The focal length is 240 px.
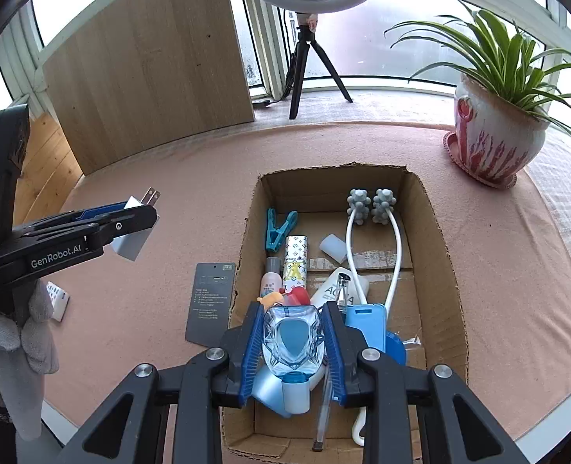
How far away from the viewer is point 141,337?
22.9 centimetres

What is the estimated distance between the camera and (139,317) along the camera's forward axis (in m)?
0.245

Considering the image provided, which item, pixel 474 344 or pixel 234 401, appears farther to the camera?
pixel 474 344

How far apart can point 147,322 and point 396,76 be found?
0.722 meters

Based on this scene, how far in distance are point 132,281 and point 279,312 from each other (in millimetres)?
270

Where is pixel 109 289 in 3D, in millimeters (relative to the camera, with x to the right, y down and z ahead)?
(-258, 79, 276)

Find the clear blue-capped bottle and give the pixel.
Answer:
[293,346]

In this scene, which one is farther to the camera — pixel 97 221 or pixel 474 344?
pixel 474 344

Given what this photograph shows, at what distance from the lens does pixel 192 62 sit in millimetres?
363

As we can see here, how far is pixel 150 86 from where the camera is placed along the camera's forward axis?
0.387 meters

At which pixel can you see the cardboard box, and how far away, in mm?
(440, 249), 174 mm

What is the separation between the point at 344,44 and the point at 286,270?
0.547 meters

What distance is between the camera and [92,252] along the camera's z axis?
0.314ft

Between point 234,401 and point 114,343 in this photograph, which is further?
point 114,343

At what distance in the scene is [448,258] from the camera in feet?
0.528

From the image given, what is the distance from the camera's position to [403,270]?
224 millimetres

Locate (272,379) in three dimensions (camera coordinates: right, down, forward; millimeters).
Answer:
(-10, 108, 154)

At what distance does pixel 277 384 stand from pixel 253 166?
0.993 ft

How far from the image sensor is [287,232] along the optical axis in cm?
26.1
